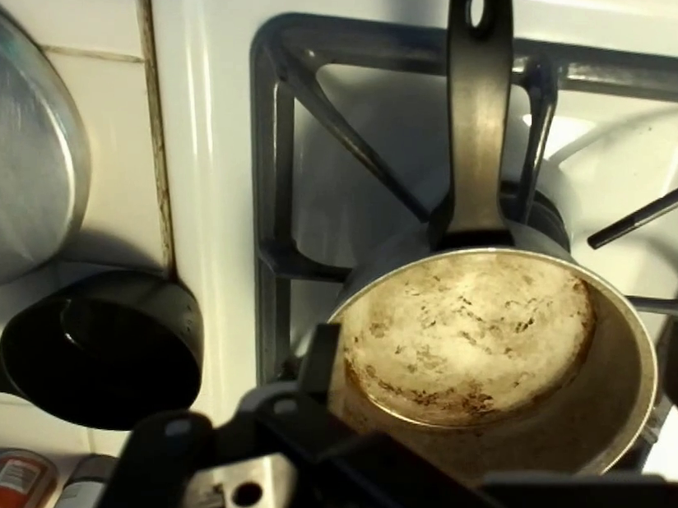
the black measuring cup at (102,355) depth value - 36.3 centimetres.
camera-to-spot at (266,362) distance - 37.4 centimetres.
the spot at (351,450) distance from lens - 9.4 centimetres.
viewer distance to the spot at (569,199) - 32.9 centimetres.
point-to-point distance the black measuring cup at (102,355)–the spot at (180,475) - 28.9 centimetres.
